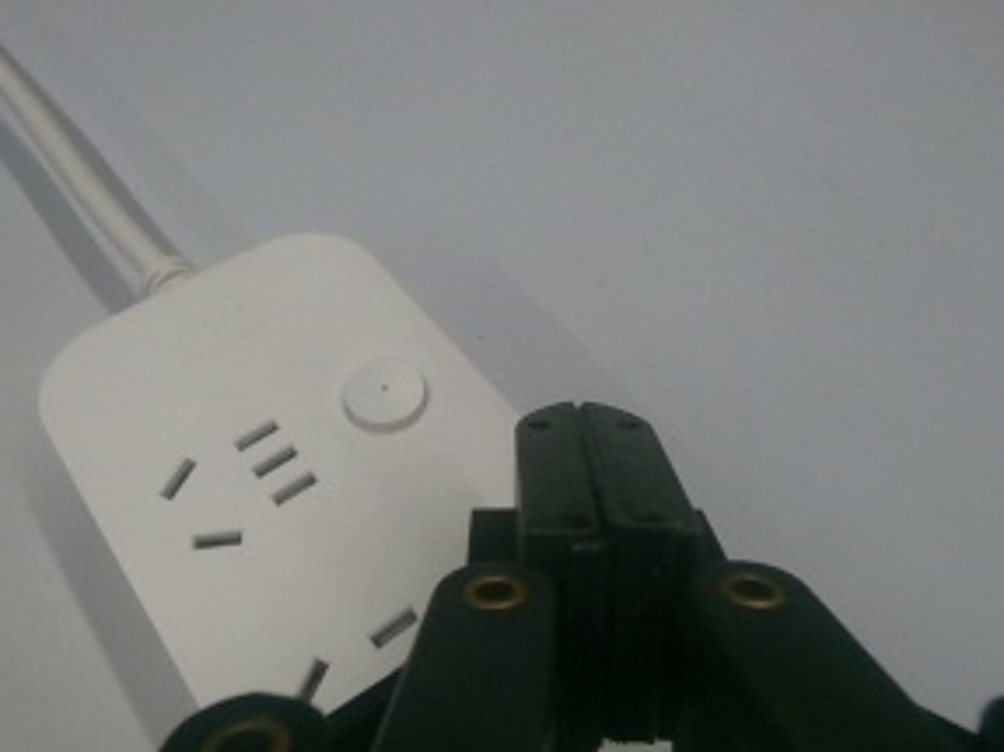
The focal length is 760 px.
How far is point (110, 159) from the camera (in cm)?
21.1
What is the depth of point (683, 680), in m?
0.07
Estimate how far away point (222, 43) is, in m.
0.24
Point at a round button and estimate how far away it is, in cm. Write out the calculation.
Pixel: (386, 389)
Edge pixels: (344, 408), (424, 381)
Span in the image = √((424 − 344)² + (408 − 381)²) = 84 px
Real span ≈ 1.5 cm
Distance from the camera = focal length × real span ÷ span in the image = 760 × 1.5 ÷ 84 = 13.6 cm
